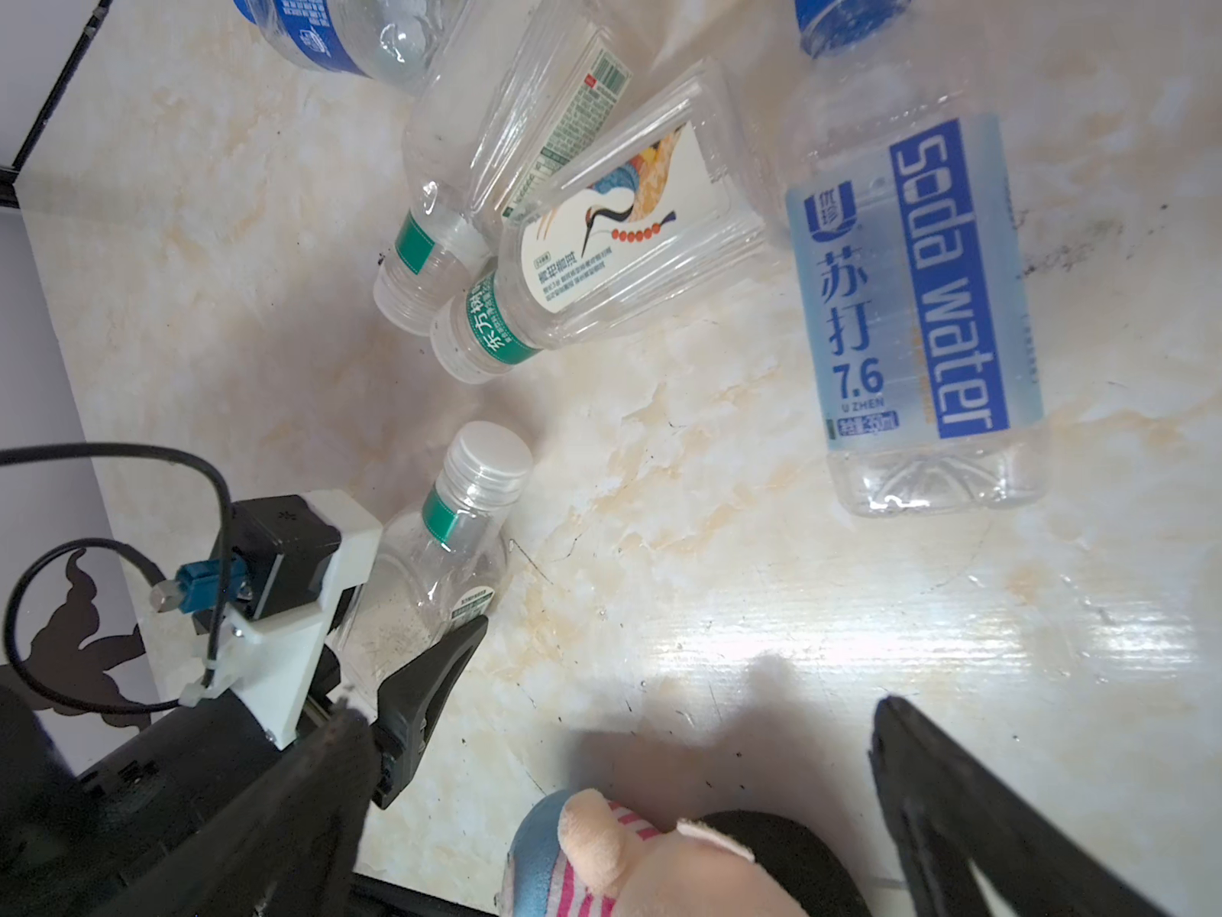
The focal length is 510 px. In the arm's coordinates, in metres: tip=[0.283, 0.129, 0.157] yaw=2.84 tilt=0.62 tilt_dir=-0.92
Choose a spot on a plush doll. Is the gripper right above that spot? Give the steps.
Plush doll: at (624, 858)
Where the gripper would land: (785, 521)
Offset right in the picture ≈ -0.055 m
Offset up in the picture ≈ -0.142 m
Picture right, in the arm's axes = (cos(yaw), sin(yaw)) = (cos(2.84), sin(2.84)) = (-0.955, 0.297)
Picture up, in the arm's axes = (-sin(yaw), cos(yaw)) = (-0.297, -0.955)
Move = offset right × picture right + offset up × picture up = -0.055 × (-0.955, 0.297) + (-0.142) × (-0.297, -0.955) = (0.095, 0.119) m
Target = tip + move = (0.283, 0.129) + (0.095, 0.119) = (0.378, 0.248) m
Length of the move = √(0.095² + 0.119²) = 0.152 m
Lined up (within 0.02 m)? 0.152 ≥ 0.02, so no
